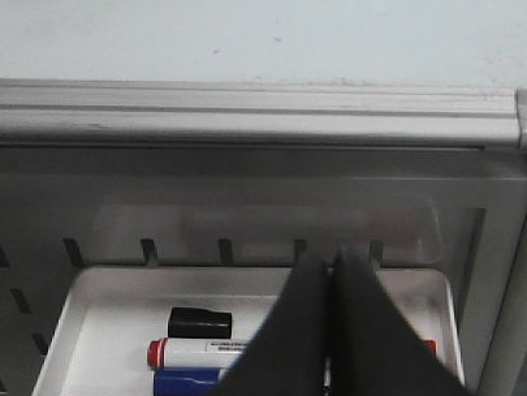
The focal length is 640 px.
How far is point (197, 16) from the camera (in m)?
0.234
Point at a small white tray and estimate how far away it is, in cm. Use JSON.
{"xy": [111, 296], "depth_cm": 35.3}
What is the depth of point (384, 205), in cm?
30.6
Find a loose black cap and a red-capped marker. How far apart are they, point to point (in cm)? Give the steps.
Loose black cap: pixel (201, 321), depth ~ 33.6 cm
Red-capped marker: pixel (195, 353), depth ~ 31.8 cm
Gap across the image ~ 1.1 cm
Depth gap = 33.6 - 31.8 = 1.8 cm
Straight-line distance = sqrt(gap across the image**2 + depth gap**2) = sqrt(1.1**2 + 1.8**2) = 2.1 cm
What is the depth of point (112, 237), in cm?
34.4
